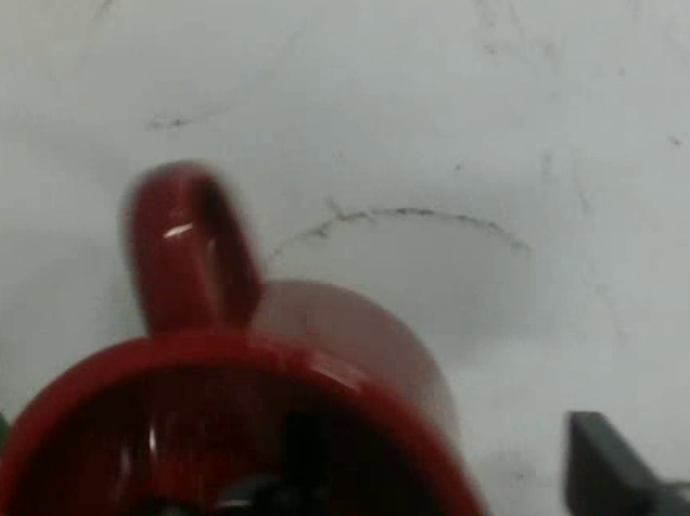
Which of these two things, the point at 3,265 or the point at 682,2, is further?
the point at 3,265

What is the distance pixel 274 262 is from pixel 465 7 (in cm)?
8.3

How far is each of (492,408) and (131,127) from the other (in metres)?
0.124

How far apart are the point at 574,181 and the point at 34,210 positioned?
0.483 ft

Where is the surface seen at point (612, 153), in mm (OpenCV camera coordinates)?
(67, -26, 250)

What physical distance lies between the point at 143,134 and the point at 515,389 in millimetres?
122

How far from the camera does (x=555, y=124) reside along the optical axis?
250 mm

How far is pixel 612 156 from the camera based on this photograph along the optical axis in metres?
0.250

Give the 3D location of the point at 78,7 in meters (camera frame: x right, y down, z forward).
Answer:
(-0.072, -0.068, 0.259)

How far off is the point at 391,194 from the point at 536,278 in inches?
1.72

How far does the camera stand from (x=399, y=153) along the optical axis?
25.5 centimetres

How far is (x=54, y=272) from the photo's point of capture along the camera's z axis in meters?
0.270

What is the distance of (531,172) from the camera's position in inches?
9.94

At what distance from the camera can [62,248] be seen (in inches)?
10.58

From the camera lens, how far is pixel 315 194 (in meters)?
0.259

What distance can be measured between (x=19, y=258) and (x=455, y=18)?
13.7 centimetres

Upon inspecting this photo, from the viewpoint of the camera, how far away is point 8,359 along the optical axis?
27.5 centimetres

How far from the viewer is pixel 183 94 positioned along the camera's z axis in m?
0.259

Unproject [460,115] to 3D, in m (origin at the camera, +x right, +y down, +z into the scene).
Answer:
(0.030, -0.037, 0.252)
